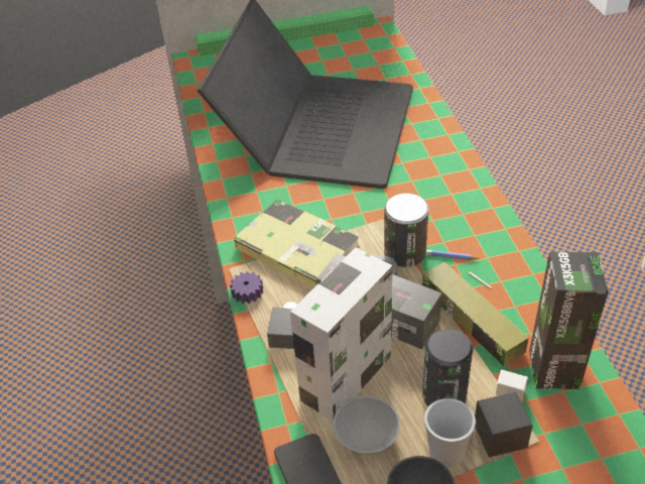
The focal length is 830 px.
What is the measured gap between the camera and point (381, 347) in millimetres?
1255

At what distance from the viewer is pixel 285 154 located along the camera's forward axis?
1.665 meters

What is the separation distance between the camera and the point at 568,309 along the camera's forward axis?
1124 millimetres

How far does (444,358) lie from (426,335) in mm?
162

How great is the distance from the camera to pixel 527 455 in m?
1.173

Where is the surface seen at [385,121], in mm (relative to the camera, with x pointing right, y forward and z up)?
(131, 1730, 250)

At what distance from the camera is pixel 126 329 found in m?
2.542

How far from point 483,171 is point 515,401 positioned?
1.904ft

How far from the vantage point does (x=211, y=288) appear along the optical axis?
264.7 centimetres

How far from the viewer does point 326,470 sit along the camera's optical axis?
1.158 metres

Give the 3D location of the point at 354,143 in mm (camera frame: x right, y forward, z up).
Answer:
(64, 1681, 198)

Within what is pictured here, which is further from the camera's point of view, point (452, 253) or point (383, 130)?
point (383, 130)

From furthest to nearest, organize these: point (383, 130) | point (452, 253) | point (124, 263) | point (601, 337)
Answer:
point (124, 263)
point (601, 337)
point (383, 130)
point (452, 253)

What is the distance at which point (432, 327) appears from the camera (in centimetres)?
132.3

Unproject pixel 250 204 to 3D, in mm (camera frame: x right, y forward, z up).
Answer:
(-137, 1582, 72)

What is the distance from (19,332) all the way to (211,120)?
116.4 centimetres

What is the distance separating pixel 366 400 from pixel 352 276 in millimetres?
197

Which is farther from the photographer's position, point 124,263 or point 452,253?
point 124,263

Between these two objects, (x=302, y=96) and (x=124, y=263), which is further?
(x=124, y=263)

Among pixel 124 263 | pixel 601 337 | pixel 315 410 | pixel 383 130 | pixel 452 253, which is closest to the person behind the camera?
pixel 315 410

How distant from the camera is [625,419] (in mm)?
1207

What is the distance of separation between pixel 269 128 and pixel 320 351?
0.674 meters

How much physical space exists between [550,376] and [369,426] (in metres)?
0.277
